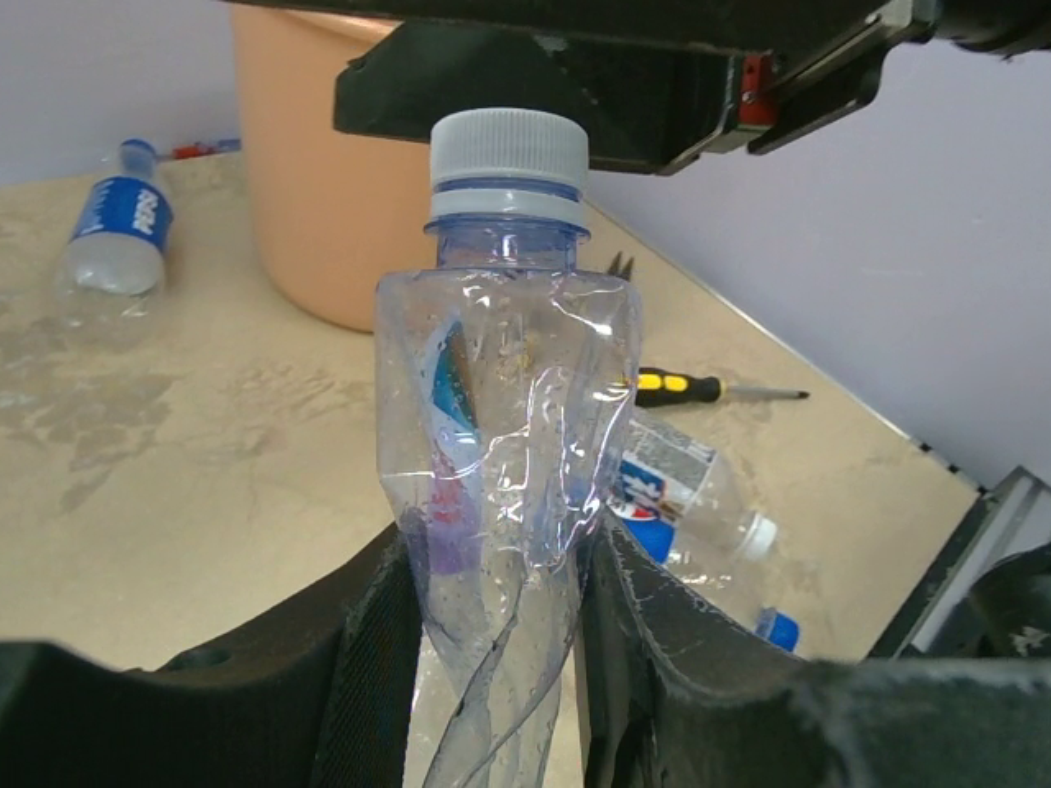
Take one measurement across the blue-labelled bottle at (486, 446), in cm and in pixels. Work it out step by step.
Actual span ≈ 4.1 cm
Edges: (378, 446), (621, 446)
Apparent span = 621 − 378 = 243 px
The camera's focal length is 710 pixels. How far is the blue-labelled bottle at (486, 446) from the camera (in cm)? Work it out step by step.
Depth = focal length × actual span / apparent span = 710 × 4.1 / 243 = 12.0 cm
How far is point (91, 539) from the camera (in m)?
0.386
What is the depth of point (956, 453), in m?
0.669
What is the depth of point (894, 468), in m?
0.604
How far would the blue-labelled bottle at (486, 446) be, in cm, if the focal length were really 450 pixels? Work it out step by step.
Depth = focal length × actual span / apparent span = 450 × 4.1 / 243 = 7.6 cm
